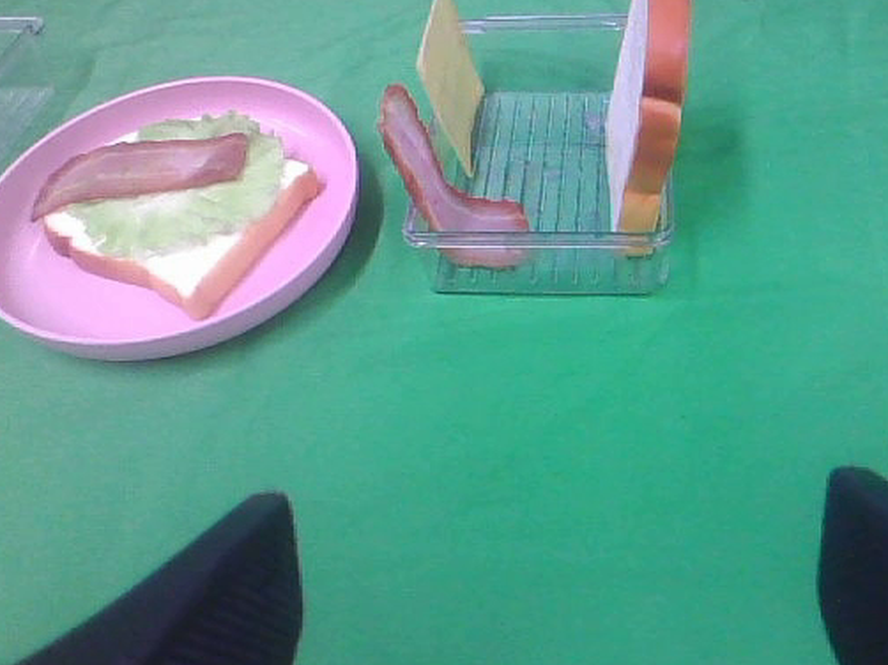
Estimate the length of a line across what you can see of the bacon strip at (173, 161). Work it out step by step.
Actual span: about 12.0 cm
Opposite edges: (41, 189), (247, 147)
Span in the image = sqrt((247 - 41)^2 + (189 - 147)^2) = 210 px
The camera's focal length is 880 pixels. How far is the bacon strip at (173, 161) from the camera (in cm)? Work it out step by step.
Depth = focal length * actual span / span in the image = 880 * 12.0 / 210 = 50.3 cm
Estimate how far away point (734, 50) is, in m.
0.588
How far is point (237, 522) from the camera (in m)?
0.106
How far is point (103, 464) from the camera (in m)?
0.413
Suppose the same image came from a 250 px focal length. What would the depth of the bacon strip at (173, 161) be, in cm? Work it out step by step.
Depth = focal length * actual span / span in the image = 250 * 12.0 / 210 = 14.3 cm
